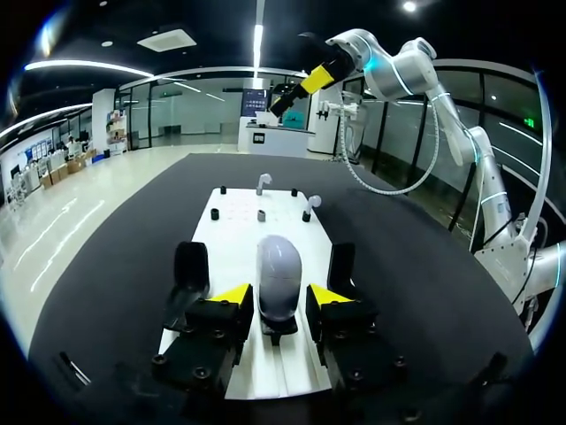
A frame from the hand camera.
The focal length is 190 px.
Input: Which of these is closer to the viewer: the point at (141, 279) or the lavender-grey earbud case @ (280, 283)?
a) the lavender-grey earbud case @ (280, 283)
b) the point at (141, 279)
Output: a) the lavender-grey earbud case @ (280, 283)
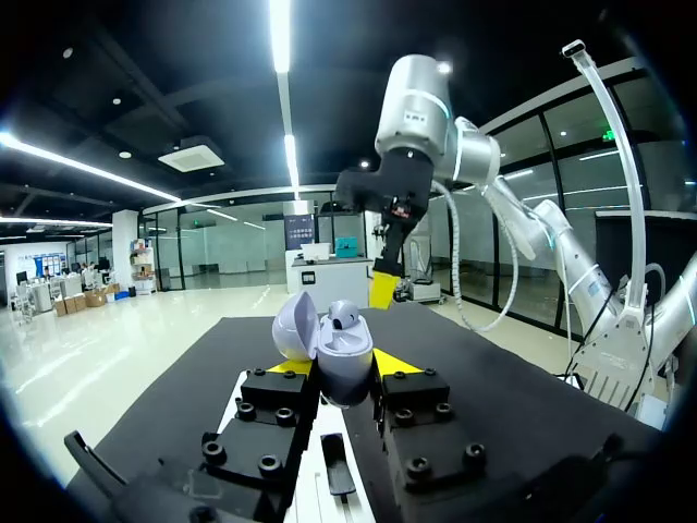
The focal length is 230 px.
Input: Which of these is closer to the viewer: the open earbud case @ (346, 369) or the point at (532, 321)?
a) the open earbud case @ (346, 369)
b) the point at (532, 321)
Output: a) the open earbud case @ (346, 369)
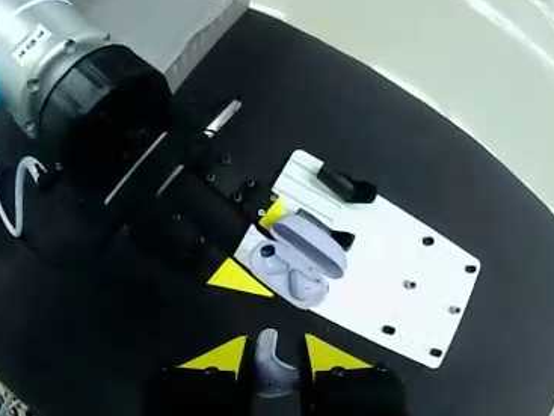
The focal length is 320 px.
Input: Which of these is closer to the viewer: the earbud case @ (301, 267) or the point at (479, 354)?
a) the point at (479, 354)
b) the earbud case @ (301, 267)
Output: b) the earbud case @ (301, 267)
